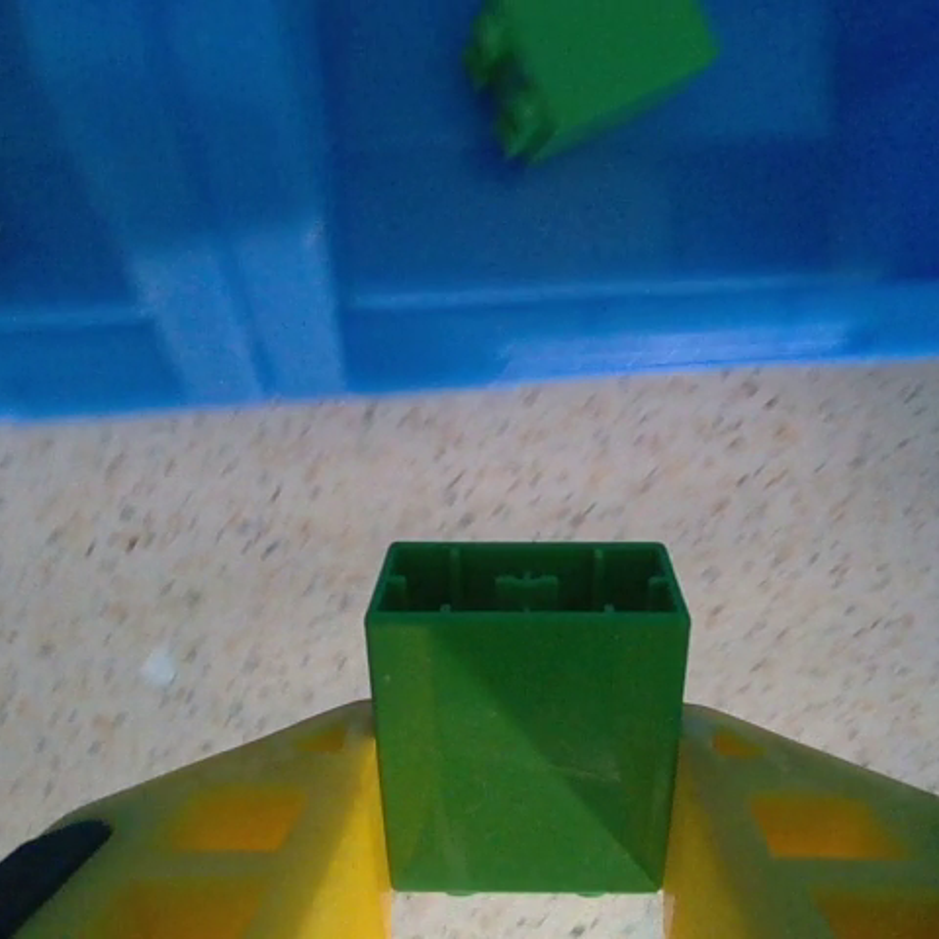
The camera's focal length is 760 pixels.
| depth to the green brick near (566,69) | 15 centimetres |
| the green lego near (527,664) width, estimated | 3 centimetres |
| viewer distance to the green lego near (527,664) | 8 centimetres |
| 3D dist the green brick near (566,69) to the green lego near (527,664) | 12 centimetres |
